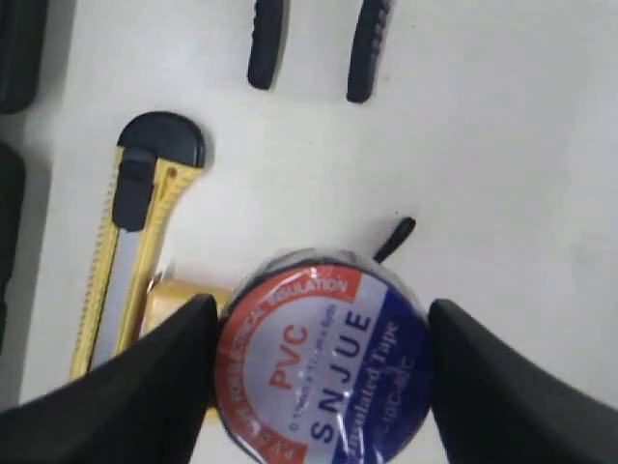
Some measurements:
The camera is separated from the round yellow tape measure @ column 172, row 299 by 20.6 centimetres.
The camera is separated from the yellow-black utility knife @ column 126, row 262 by 21.9 centimetres.
The camera is separated from the black tape roll @ column 319, row 371 by 10.7 centimetres.
